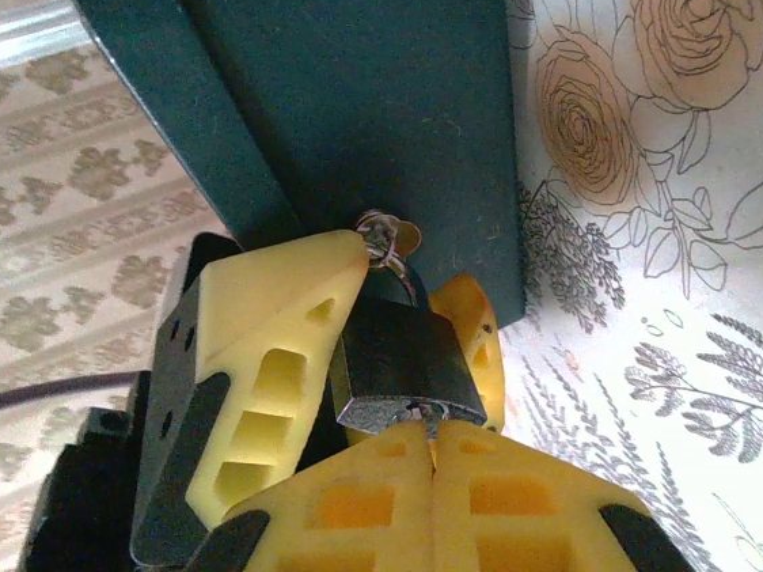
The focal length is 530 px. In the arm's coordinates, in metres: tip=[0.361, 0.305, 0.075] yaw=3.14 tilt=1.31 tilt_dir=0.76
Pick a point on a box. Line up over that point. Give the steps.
Box: pixel (341, 84)
Spot straight below the gripper: (715, 331)
Gap right in the image ≈ -0.074 m
Gap up in the image ≈ 0.010 m
Image right, in the arm's axes = (cos(yaw), sin(yaw)) = (cos(3.14), sin(3.14)) = (-1.000, 0.002)
Image up, in the arm's axes = (-sin(yaw), cos(yaw)) = (-0.002, -1.000)
Move = gap right × image right + gap up × image up = -0.074 × (-1.000, 0.002) + 0.010 × (-0.002, -1.000) = (0.074, -0.010) m
Target = tip + move = (0.361, 0.305) + (0.074, -0.010) = (0.435, 0.295) m
Length of the move = √(0.074² + (-0.010)²) = 0.075 m
Lined up to begin with (within 0.02 m)? 0.075 ≥ 0.02, so no
